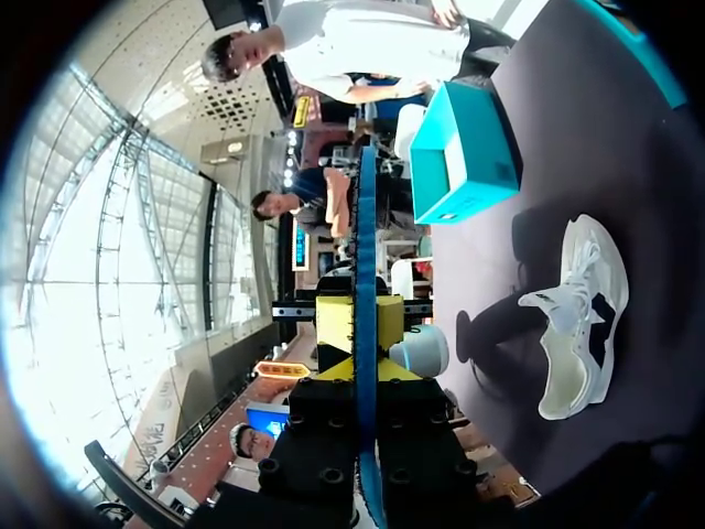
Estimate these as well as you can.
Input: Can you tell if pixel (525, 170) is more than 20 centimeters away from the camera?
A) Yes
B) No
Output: A)
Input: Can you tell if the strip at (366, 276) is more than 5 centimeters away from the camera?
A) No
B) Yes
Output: B)
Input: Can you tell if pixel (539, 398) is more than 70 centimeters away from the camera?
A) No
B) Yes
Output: A)
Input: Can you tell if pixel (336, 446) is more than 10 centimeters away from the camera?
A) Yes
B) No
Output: B)
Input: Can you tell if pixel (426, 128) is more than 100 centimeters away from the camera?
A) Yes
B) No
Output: B)
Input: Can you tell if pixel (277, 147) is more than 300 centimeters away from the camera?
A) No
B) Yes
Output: B)
